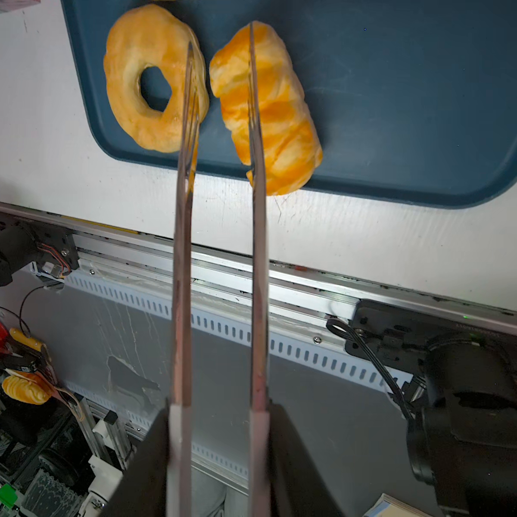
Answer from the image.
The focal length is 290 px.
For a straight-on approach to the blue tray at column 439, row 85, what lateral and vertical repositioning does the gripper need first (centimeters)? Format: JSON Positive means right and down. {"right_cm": 15.1, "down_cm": -9.9}
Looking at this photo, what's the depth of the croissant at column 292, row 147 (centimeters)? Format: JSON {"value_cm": 21.6}
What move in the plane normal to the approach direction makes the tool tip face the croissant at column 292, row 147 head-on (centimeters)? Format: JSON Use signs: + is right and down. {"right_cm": 5.4, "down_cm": -6.0}
